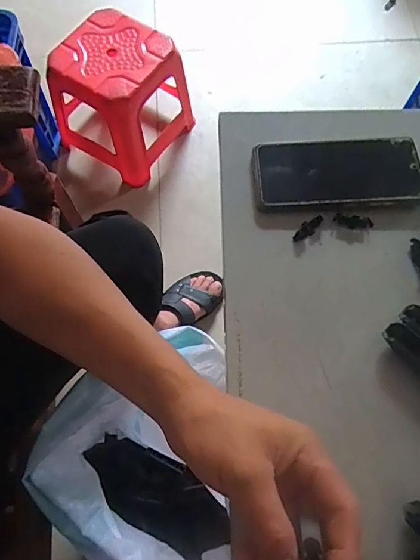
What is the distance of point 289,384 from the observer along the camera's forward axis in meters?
0.354

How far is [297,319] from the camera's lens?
1.246 feet

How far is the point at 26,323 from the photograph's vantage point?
13.62 inches

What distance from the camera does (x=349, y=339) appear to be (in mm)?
371

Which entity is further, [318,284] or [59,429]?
[59,429]

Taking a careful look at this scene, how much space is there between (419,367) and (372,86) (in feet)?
3.596

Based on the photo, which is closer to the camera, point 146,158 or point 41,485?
point 41,485

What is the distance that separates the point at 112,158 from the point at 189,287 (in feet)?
1.265

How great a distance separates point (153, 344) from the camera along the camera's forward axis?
0.996ft

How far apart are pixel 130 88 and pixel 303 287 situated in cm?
65.2

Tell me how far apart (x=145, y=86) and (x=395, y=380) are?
0.748 metres

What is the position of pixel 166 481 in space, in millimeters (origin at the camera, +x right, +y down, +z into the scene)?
(-72, 327, 661)

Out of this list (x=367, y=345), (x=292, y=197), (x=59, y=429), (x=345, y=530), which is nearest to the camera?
(x=345, y=530)

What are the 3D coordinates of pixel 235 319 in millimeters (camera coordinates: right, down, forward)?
(23, 36, 372)

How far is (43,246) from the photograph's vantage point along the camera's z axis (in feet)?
1.115

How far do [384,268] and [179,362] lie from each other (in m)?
0.221

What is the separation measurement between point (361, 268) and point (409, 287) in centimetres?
4.4

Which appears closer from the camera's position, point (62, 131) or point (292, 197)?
point (292, 197)

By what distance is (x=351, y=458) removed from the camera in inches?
13.06

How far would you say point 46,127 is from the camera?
3.286ft

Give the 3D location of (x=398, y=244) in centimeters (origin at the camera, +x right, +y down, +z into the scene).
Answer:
(17.9, -3.3, 40.1)

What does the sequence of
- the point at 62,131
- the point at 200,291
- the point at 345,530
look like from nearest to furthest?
the point at 345,530 < the point at 200,291 < the point at 62,131

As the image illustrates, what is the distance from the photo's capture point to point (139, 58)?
870mm
